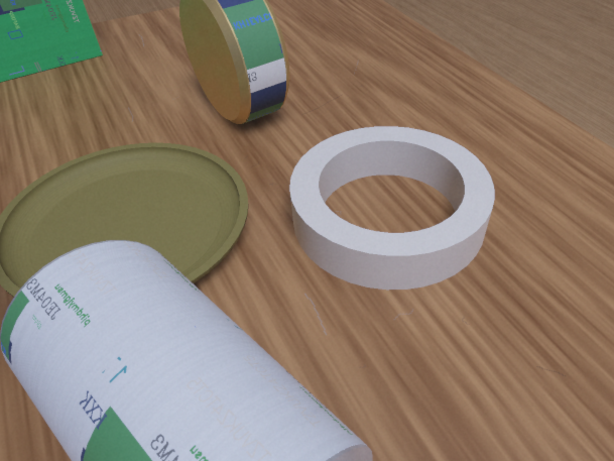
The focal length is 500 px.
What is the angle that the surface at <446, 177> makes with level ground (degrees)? about 90°
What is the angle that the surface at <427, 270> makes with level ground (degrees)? about 90°
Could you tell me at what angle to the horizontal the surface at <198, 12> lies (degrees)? about 90°
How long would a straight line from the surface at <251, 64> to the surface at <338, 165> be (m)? about 0.08 m
